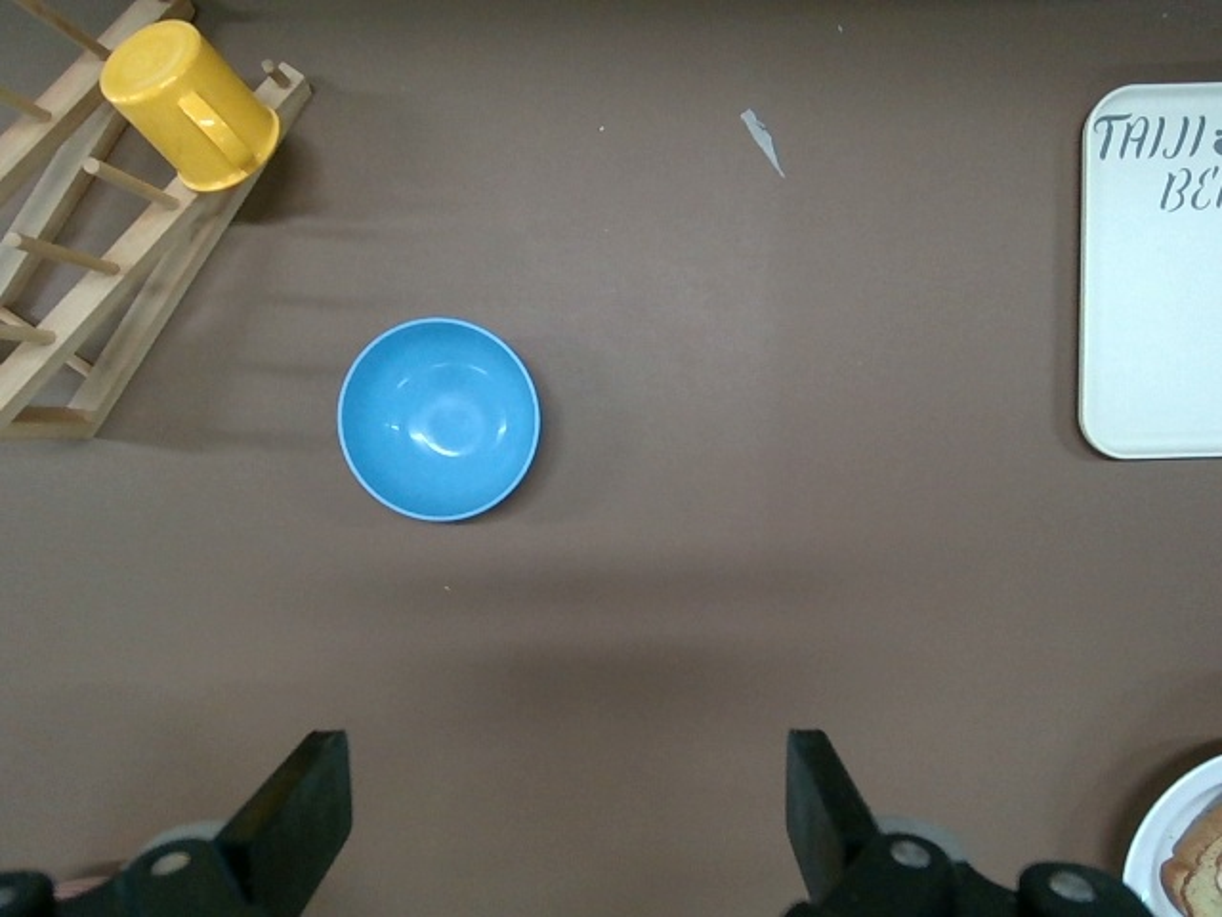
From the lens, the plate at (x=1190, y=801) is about 542mm away.
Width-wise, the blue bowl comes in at 134mm.
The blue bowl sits 531mm from the camera.
